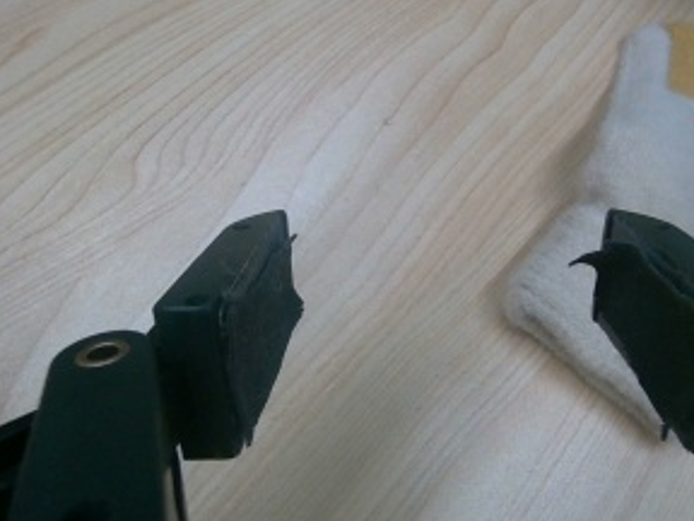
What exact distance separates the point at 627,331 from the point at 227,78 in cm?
17.8

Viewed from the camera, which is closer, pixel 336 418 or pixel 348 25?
pixel 336 418

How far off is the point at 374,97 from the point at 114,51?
0.102 meters

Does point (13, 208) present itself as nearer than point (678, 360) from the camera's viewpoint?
No

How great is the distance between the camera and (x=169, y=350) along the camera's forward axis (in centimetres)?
7.7

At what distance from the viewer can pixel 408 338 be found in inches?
6.76

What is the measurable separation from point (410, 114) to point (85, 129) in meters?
0.120

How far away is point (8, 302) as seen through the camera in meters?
0.169

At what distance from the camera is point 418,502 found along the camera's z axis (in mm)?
151

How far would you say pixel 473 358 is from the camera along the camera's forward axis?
17.0 cm

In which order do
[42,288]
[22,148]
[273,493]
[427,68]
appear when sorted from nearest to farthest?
[273,493], [42,288], [22,148], [427,68]

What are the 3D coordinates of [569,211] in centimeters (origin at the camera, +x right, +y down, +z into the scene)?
(7.9, -1.8, 17.7)

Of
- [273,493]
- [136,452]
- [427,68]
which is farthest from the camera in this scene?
[427,68]

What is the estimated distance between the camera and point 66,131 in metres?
0.196

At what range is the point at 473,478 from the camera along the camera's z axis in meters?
0.154

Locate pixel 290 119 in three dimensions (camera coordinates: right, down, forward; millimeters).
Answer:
(-21, -54, 206)

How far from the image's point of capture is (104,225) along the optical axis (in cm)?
18.2

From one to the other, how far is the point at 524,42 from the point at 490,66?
26 mm

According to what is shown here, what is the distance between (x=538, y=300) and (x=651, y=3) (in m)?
0.203

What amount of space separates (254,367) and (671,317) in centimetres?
6.6

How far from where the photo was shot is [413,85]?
0.718 ft

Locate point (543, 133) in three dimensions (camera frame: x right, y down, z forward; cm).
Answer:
(8.4, -5.4, 21.4)

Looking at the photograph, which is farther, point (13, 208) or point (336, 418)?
point (13, 208)
